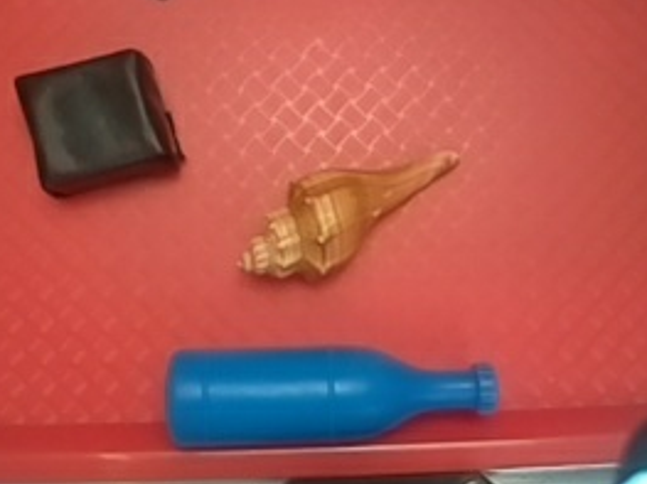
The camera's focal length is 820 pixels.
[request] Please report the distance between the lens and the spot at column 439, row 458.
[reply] About 27.9 cm
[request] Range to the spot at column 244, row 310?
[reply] About 29.3 cm
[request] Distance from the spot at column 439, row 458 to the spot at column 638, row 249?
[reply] About 10.8 cm
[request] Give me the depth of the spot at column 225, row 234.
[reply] About 29.5 cm
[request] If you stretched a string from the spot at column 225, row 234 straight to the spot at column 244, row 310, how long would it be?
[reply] About 2.9 cm
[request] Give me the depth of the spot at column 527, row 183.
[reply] About 30.1 cm
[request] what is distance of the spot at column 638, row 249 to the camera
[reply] About 30.1 cm
